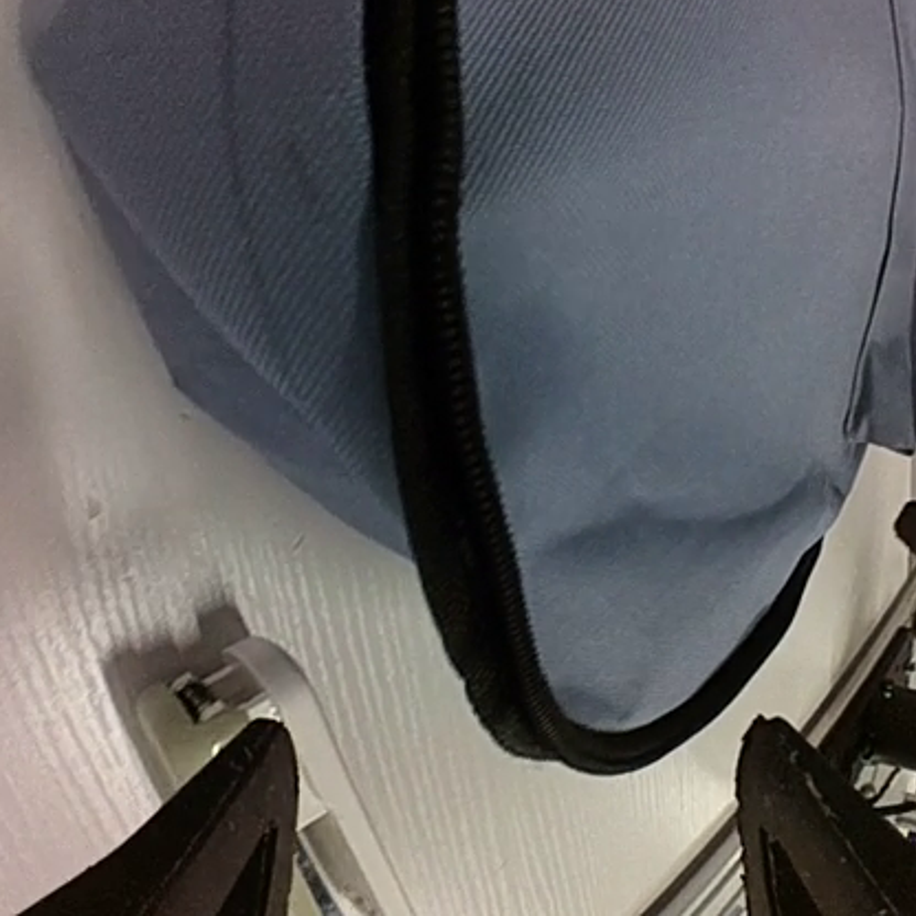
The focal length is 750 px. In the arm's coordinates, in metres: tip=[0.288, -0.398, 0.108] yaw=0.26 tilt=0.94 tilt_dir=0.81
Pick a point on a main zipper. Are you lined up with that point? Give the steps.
Main zipper: pixel (454, 518)
Spot straight below the gripper: (204, 595)
Offset right in the image ~ -0.007 m (measured in the arm's xy plane; from this camera angle, the point appears right of the landing spot)
Offset up in the image ~ 0.034 m
Image right, in the arm's axes = (cos(yaw), sin(yaw)) = (cos(0.26), sin(0.26)) = (0.966, 0.257)
Image up, in the arm's axes = (-sin(yaw), cos(yaw)) = (-0.257, 0.966)
Move = offset right * image right + offset up * image up = -0.007 * (0.966, 0.257) + 0.034 * (-0.257, 0.966) = (-0.015, 0.031) m
Goal = tip + move = (0.288, -0.398) + (-0.015, 0.031) = (0.273, -0.367) m
Length of the move = sqrt((-0.015)**2 + 0.031**2) = 0.034 m
Lined up (within 0.02 m)? 0.034 >= 0.02, so no
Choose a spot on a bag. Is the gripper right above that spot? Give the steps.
Bag: pixel (562, 201)
Spot straight below the gripper: (204, 595)
Offset right in the image ~ 0.011 m
Offset up in the image ~ 0.076 m
Image right, in the arm's axes = (cos(yaw), sin(yaw)) = (cos(0.26), sin(0.26)) = (0.966, 0.257)
Image up, in the arm's axes = (-sin(yaw), cos(yaw)) = (-0.257, 0.966)
Move = offset right * image right + offset up * image up = 0.011 * (0.966, 0.257) + 0.076 * (-0.257, 0.966) = (-0.009, 0.076) m
Goal = tip + move = (0.288, -0.398) + (-0.009, 0.076) = (0.279, -0.322) m
Length of the move = sqrt((-0.009)**2 + 0.076**2) = 0.077 m
Lined up (within 0.02 m)? 0.077 >= 0.02, so no
